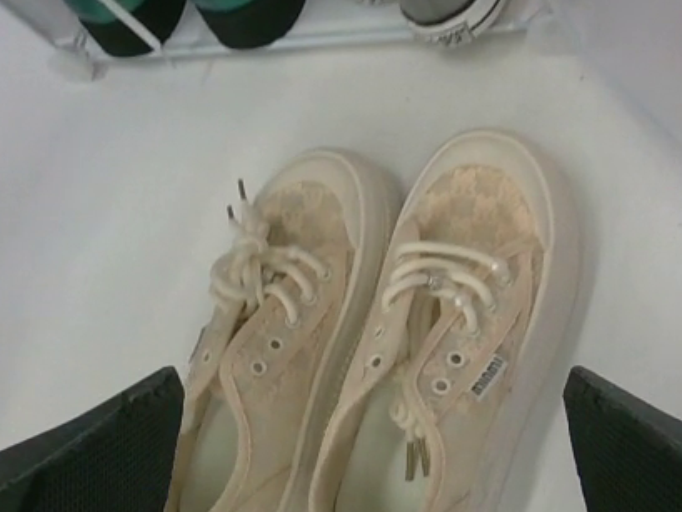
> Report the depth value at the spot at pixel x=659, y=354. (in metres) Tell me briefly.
0.318 meters.
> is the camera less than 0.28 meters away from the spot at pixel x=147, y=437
yes
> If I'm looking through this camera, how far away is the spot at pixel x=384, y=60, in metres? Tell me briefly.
It's roughly 0.458 meters from the lens.
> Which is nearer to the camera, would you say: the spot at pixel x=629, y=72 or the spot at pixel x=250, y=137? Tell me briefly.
The spot at pixel x=629, y=72 is closer to the camera.
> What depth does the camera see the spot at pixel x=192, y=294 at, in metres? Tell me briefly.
I'd estimate 0.452 meters.
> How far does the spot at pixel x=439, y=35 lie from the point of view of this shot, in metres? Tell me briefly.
Somewhere near 0.399 meters.
